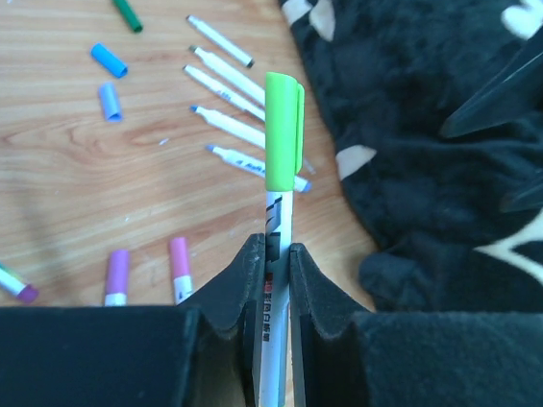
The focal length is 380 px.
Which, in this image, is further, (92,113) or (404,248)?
(404,248)

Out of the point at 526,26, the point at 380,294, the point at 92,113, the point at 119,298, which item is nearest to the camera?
the point at 119,298

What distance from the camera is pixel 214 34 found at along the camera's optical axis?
409mm

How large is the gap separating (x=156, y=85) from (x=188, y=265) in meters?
0.173

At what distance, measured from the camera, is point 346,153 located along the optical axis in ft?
1.374

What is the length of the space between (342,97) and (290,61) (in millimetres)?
91

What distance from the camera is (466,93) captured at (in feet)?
1.120

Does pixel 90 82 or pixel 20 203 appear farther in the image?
pixel 90 82

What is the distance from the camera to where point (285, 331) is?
150mm

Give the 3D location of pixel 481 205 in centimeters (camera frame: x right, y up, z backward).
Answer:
(17.5, -0.2, -30.8)

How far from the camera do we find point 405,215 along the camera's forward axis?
0.354 metres

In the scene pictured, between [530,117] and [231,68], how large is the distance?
0.954 ft

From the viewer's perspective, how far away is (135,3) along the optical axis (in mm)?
375

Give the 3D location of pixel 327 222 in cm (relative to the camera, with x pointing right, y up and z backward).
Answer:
(5.8, -1.9, -38.8)

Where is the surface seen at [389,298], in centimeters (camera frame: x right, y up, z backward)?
(10.5, -8.4, -33.1)

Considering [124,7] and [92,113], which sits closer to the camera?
[92,113]

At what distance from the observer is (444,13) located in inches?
14.60

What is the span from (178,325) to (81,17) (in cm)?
38.1

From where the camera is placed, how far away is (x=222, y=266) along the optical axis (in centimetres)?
30.4

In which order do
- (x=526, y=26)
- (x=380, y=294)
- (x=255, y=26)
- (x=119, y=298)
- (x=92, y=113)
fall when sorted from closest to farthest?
(x=119, y=298)
(x=92, y=113)
(x=380, y=294)
(x=526, y=26)
(x=255, y=26)

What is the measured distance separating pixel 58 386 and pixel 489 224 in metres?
0.332

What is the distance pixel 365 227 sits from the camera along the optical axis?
16.11 inches

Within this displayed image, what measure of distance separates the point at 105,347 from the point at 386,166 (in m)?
0.377
